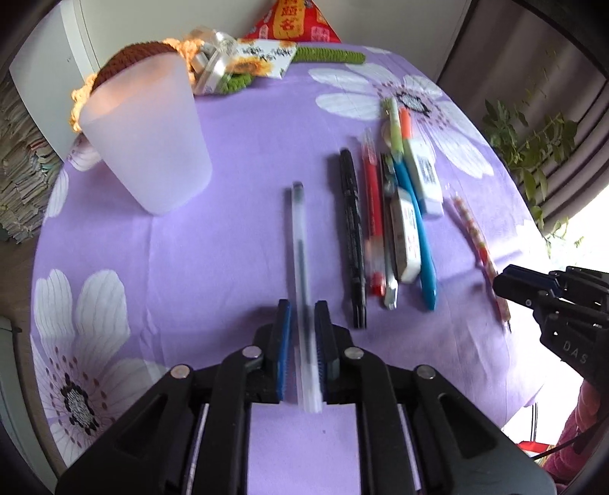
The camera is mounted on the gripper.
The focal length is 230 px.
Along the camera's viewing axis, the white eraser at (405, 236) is 14.3 centimeters out.
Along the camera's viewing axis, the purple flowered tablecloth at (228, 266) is 14.0 centimeters out.
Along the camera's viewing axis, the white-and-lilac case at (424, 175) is 16.5 centimeters out.
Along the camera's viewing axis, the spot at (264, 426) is 10.5 centimeters out.
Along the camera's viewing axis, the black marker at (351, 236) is 15.0 centimeters out.
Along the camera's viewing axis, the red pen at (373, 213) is 15.8 centimeters out.
